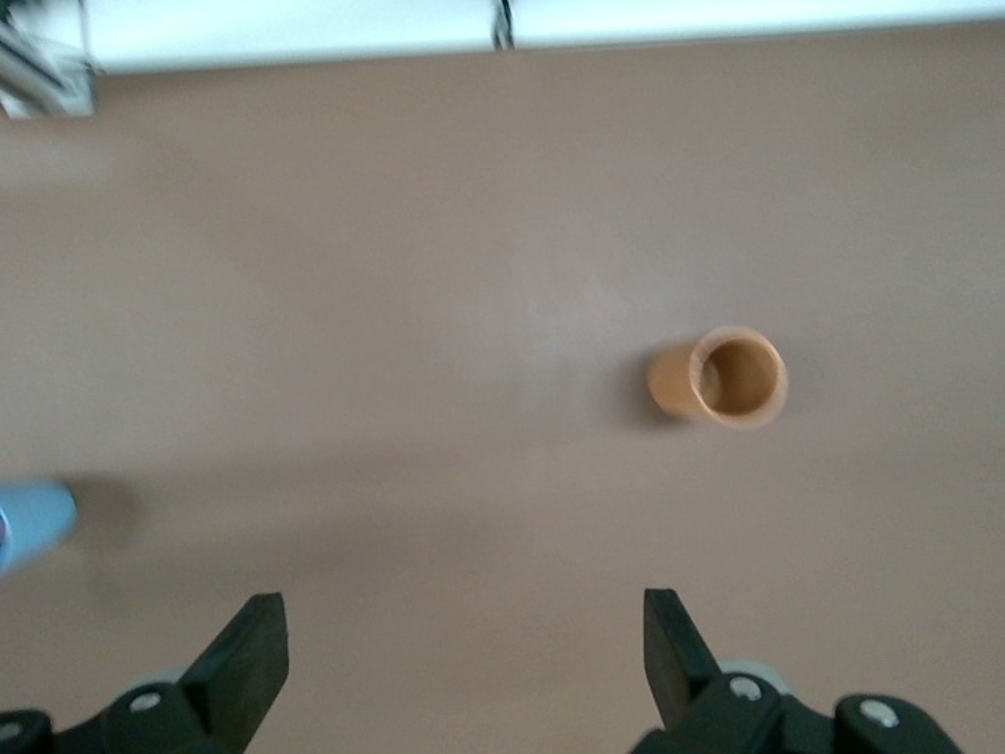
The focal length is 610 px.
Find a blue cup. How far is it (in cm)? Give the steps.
Pixel: (36, 509)
Edges: (38, 481), (38, 555)
Apparent size = 555 − 481 = 74 px
Real size ≈ 7.0 cm
Depth = focal length × real size / apparent size = 610 × 7.0 / 74 = 57.7 cm
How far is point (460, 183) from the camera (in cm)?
62.4
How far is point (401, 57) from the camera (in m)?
0.62
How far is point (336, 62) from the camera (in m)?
0.61
